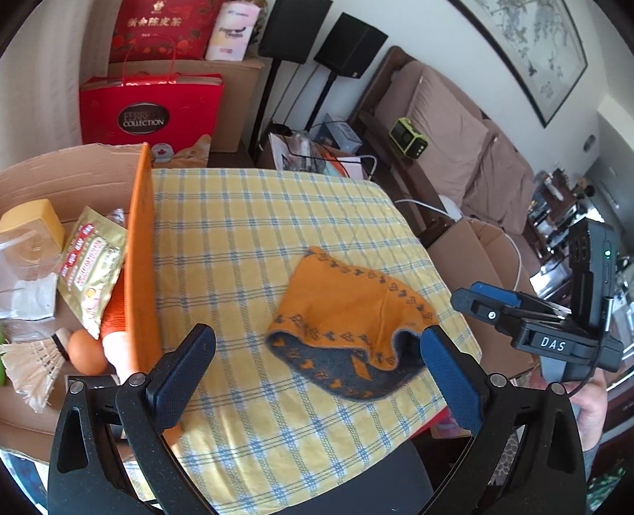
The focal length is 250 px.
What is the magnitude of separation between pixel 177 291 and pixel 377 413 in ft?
0.76

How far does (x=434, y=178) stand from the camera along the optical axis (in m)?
0.92

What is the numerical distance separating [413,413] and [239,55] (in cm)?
75.6

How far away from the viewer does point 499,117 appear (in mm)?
1145

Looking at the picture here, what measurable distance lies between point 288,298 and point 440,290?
264 mm

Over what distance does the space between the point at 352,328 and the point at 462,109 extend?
1125 mm

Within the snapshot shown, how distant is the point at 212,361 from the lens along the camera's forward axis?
0.19 m

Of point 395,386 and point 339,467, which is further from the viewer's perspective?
point 395,386

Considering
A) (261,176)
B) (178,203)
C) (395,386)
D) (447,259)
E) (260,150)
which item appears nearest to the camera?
(395,386)

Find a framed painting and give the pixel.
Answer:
(526, 43)

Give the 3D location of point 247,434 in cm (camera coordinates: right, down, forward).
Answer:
(-5.7, 14.6, 16.2)

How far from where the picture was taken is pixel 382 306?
0.29 m

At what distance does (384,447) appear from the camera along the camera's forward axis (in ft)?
0.62

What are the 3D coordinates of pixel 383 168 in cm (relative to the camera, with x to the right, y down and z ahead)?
(21.8, -29.5, 76.9)

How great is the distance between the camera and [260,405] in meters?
0.18

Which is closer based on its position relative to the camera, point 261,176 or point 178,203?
point 178,203

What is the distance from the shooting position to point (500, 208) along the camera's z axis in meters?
1.32

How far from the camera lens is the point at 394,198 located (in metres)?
0.71
